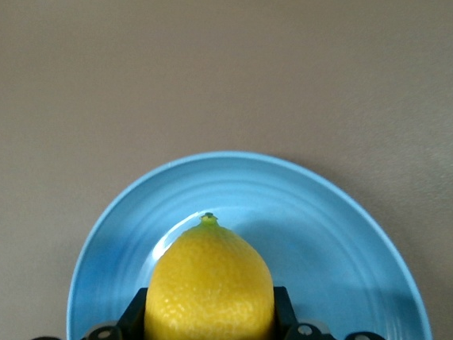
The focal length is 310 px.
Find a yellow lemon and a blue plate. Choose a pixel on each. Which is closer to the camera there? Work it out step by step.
Yellow lemon: at (209, 305), depth ≈ 11.7 cm
Blue plate: at (347, 277), depth ≈ 15.5 cm
Compare the depths: 11.7 < 15.5
Answer: yellow lemon
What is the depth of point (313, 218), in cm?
15.9
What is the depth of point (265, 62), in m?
0.188
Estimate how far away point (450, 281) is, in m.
0.153
